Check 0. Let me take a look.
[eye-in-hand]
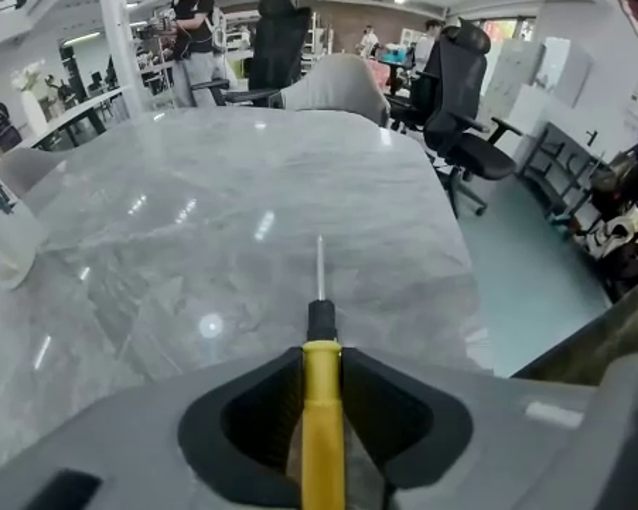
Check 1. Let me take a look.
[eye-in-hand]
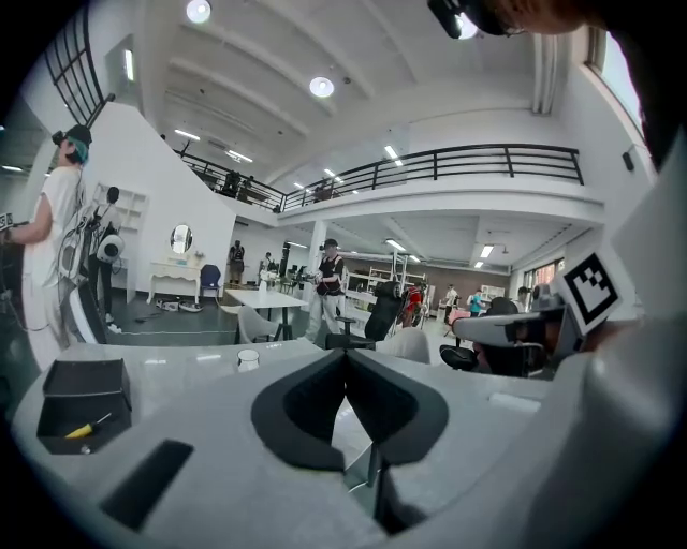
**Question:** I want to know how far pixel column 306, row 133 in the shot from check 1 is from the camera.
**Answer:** approximately 470.3 centimetres

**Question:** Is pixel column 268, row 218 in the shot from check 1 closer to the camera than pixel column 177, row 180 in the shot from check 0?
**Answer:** no

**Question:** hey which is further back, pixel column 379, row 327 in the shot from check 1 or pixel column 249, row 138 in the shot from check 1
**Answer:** pixel column 249, row 138 in the shot from check 1

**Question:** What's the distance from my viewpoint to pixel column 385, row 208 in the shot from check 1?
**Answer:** approximately 280.0 centimetres

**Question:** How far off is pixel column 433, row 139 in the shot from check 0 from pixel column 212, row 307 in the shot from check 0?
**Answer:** approximately 146.0 centimetres

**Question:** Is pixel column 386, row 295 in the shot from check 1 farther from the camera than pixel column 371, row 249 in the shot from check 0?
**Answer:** yes

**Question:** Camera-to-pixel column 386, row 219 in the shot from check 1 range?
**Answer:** approximately 345.9 centimetres

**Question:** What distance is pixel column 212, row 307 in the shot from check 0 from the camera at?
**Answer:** approximately 12.6 centimetres

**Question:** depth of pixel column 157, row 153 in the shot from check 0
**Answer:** approximately 23.8 centimetres

